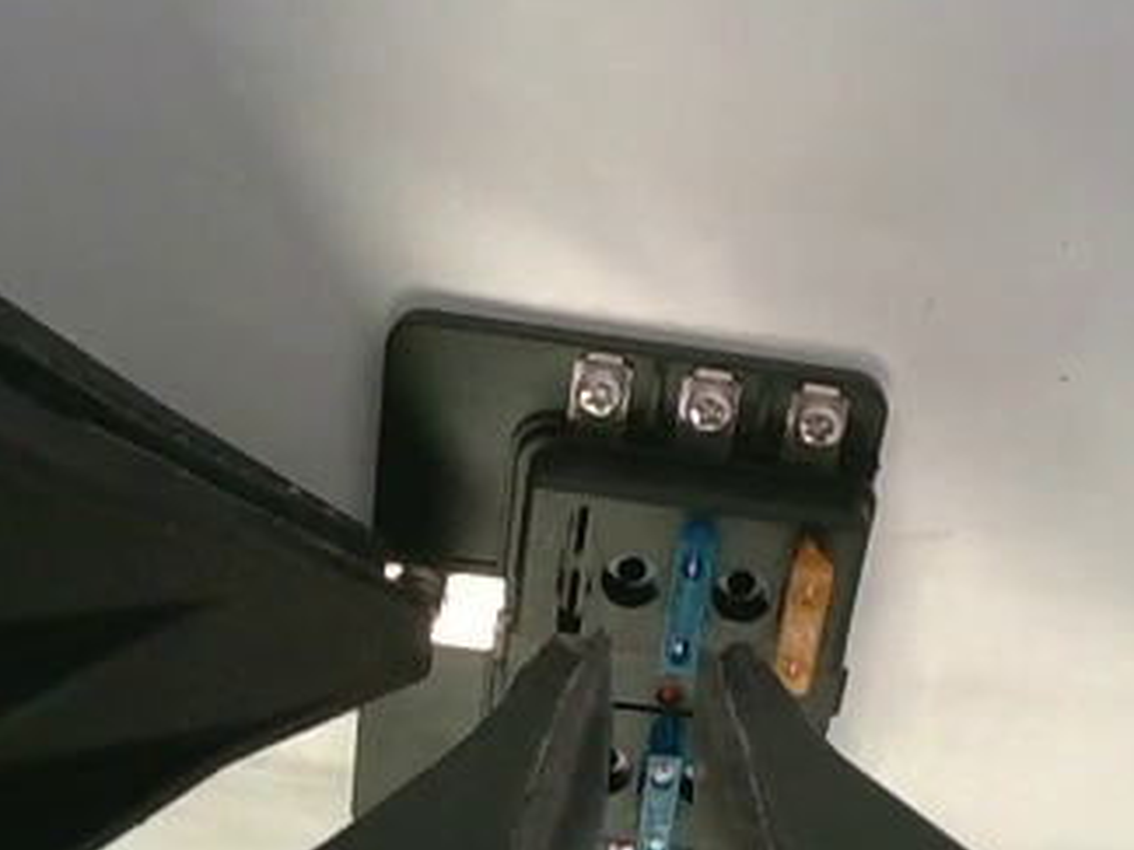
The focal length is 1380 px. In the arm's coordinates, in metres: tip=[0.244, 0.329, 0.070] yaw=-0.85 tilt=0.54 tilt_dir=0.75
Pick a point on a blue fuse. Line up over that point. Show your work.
Blue fuse: pixel (701, 543)
Going straight down, the gripper lands at: (639, 542)
Error right in the image: about 0.008 m
Error up in the image: about 0.000 m
Image right, in the arm's axes = (cos(yaw), sin(yaw)) = (cos(-0.85), sin(-0.85)) = (0.660, -0.751)
Image up, in the arm's axes = (-sin(yaw), cos(yaw)) = (0.751, 0.660)
Move = error right * image right + error up * image up = 0.008 * (0.660, -0.751) + 0.000 * (0.751, 0.660) = (0.005, -0.006) m
Goal = tip + move = (0.244, 0.329) + (0.005, -0.006) = (0.249, 0.323) m
Length of the move = sqrt(0.005^2 + (-0.006)^2) = 0.008 m
Lined up to begin with (within 0.02 m)? 0.008 < 0.02, so yes
